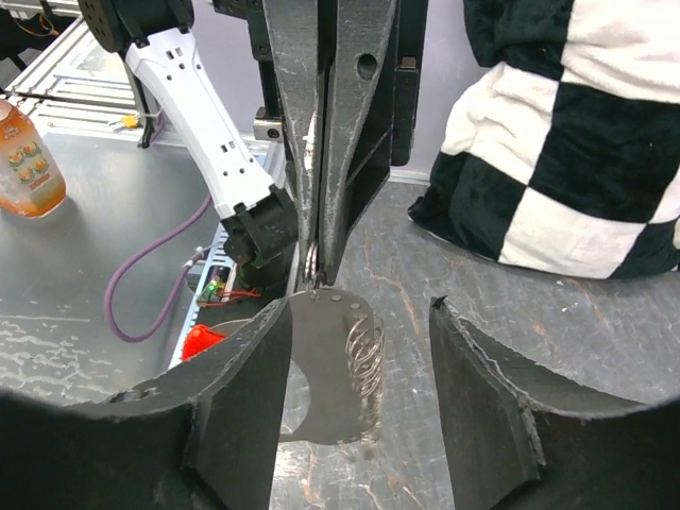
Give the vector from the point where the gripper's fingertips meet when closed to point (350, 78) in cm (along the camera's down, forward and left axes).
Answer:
(-8.1, 1.7, 0.3)

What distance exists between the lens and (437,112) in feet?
2.50

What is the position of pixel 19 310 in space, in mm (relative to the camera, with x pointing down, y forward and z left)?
(69, 586, 395)

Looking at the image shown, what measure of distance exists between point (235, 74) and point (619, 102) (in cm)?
56.4

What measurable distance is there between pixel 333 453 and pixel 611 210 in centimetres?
44.1

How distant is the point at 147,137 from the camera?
79.7 cm

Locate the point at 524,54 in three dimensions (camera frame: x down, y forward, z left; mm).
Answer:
(-232, 518, -214)

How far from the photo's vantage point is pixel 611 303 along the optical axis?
642 mm

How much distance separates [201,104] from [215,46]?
29.5 cm

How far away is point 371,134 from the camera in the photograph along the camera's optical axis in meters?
0.20

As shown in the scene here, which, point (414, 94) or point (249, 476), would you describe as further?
point (414, 94)

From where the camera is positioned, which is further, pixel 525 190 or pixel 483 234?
pixel 483 234

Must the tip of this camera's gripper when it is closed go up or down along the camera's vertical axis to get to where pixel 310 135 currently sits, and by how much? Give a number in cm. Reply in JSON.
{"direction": "up", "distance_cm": 6.1}

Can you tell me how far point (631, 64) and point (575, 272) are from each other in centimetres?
29.0

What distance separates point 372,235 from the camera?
2.297 feet

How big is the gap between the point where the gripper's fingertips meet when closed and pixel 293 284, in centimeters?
49.1

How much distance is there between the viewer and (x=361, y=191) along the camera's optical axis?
208 millimetres

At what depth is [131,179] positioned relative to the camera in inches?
29.22

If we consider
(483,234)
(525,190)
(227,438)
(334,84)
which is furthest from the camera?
(483,234)

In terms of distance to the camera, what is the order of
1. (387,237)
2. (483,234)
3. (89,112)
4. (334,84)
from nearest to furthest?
(334,84), (483,234), (387,237), (89,112)

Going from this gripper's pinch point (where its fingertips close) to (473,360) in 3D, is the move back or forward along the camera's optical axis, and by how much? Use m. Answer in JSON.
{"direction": "back", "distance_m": 0.059}

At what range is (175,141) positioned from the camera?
80.6 centimetres

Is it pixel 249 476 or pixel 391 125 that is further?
pixel 391 125

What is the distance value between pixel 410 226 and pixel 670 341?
39.9 cm

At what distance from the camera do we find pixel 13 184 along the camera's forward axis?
621 millimetres

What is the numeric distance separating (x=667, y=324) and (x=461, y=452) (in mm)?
687

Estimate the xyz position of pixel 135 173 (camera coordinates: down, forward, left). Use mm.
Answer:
(-130, 752, 326)
